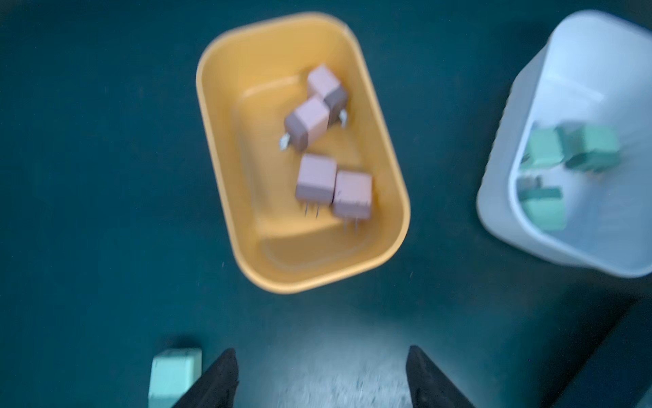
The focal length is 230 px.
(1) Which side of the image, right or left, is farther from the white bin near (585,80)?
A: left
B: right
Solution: A: left
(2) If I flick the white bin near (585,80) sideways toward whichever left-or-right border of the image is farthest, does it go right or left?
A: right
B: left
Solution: B: left
